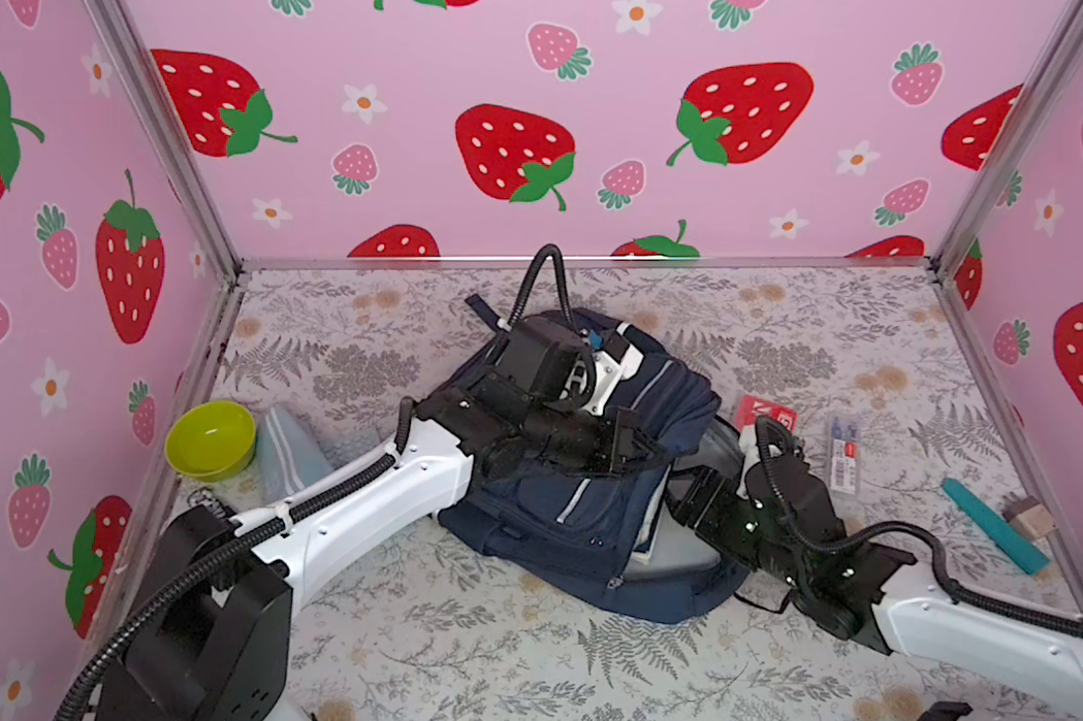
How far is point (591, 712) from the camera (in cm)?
81.3
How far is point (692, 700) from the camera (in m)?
0.82
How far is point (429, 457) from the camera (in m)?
0.57
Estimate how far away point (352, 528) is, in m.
0.51
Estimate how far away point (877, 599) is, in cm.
60.2
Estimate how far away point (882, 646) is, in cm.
61.6
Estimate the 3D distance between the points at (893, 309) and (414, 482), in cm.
91.8
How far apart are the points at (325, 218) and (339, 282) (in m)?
0.10
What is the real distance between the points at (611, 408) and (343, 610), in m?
0.43
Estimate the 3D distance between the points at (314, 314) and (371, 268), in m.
0.12
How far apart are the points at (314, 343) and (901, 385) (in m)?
0.87
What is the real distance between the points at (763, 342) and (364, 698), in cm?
72.7
